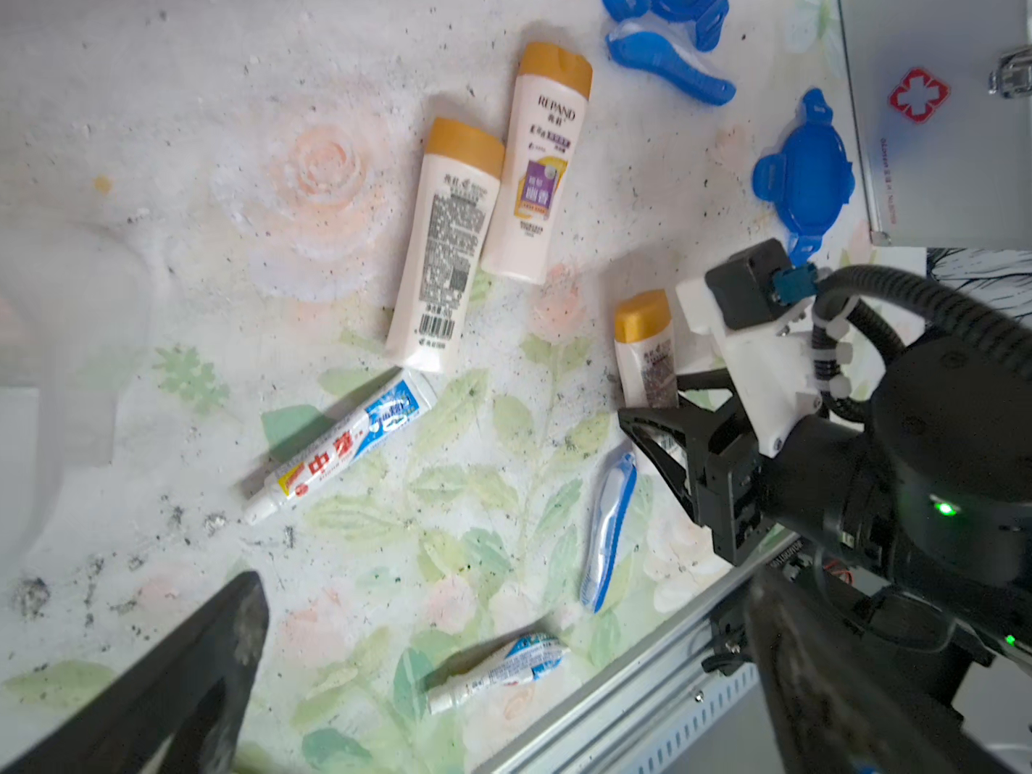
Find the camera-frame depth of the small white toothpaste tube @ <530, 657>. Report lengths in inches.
12.8

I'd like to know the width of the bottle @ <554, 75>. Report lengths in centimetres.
3.4

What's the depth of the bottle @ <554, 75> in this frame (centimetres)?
26.1

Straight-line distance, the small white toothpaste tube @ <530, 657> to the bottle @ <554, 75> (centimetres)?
34.0

